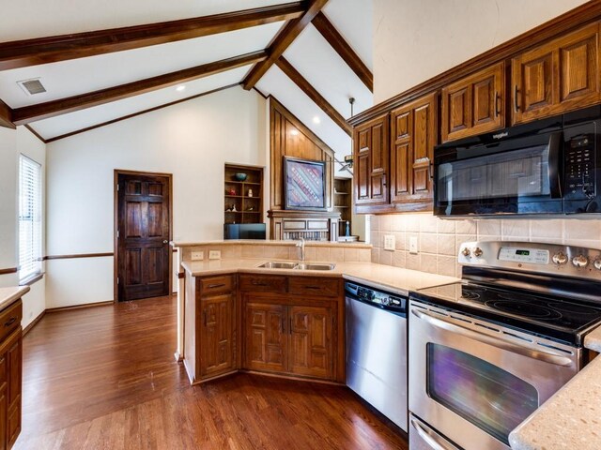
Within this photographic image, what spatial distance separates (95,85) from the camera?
3.24 meters

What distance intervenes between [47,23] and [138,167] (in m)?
3.12

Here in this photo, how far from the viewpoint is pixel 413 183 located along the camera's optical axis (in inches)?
80.4

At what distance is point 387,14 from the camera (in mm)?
2600

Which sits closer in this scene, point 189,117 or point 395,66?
point 395,66

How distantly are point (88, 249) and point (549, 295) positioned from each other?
5597 mm

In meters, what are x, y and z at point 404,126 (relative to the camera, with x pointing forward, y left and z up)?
(2.12, -0.77, 0.73)

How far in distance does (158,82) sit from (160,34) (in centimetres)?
132

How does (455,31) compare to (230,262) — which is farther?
(230,262)

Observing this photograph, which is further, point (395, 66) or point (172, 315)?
point (172, 315)

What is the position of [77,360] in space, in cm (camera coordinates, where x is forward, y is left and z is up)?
(281, 218, -133)

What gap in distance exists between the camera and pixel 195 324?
2.29 metres

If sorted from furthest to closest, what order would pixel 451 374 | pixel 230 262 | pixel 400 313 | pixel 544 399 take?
pixel 230 262 → pixel 400 313 → pixel 451 374 → pixel 544 399

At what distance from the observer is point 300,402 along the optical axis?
2131 millimetres

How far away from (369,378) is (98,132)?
17.0 ft

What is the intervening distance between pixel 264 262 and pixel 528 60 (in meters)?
2.34

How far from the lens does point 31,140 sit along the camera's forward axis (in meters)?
3.72

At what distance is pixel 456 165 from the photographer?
1.72 metres

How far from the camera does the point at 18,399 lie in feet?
5.41

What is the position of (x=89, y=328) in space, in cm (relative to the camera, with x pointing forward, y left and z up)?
(366, 268, -132)

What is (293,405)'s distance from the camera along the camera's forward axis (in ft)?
6.90

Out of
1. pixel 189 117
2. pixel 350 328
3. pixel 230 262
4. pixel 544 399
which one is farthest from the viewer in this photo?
pixel 189 117

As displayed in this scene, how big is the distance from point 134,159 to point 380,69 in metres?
4.21
